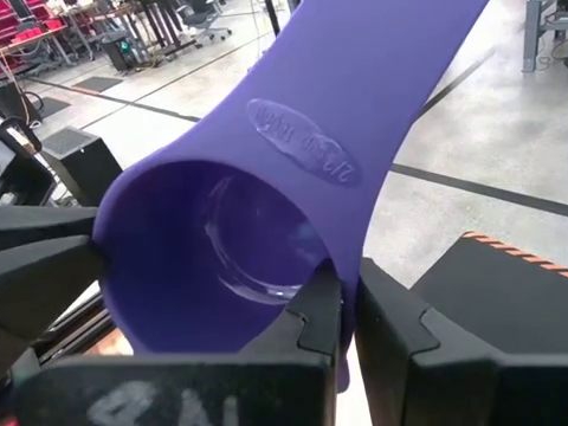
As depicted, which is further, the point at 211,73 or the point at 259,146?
the point at 211,73

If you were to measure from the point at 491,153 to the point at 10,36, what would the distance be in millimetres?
4434

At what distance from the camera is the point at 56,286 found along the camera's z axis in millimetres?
124

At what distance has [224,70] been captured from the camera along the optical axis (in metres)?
3.796

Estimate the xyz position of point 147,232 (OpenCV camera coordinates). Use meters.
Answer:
(-0.045, 0.006, 0.131)

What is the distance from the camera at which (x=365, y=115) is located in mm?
99

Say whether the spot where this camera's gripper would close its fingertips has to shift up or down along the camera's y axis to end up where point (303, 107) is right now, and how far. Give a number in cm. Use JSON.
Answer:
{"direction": "up", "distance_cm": 4.6}

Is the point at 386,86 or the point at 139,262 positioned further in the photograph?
the point at 139,262

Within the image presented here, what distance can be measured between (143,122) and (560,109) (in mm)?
2970

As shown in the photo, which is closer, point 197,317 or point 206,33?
point 197,317

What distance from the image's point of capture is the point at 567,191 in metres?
1.480

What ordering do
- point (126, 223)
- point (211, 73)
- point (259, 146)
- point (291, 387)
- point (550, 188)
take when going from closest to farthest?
point (291, 387), point (259, 146), point (126, 223), point (550, 188), point (211, 73)

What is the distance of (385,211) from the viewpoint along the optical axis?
1724 mm

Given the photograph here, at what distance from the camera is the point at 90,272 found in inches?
4.99

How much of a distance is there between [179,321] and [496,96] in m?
2.534

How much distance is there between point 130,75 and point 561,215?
4.504 m

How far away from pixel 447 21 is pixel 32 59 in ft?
18.217

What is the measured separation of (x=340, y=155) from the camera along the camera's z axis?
9.7cm

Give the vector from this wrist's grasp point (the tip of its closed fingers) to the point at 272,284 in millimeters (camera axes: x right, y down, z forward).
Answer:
(-23, 9, 39)

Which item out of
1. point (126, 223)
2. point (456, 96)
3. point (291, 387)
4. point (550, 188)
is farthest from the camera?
point (456, 96)

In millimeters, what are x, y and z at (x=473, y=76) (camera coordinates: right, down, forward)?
(1263, -909, 2464)

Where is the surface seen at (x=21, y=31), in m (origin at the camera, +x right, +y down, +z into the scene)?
(-2.575, -1.792, 3.983)

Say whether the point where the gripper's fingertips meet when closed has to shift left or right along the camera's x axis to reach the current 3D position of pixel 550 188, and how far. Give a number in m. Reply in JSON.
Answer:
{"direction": "right", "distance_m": 1.094}

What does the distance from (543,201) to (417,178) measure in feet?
1.811

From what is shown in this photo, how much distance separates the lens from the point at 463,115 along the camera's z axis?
2136mm

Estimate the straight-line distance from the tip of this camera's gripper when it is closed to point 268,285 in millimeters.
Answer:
48

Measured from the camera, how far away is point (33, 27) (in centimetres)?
405.9
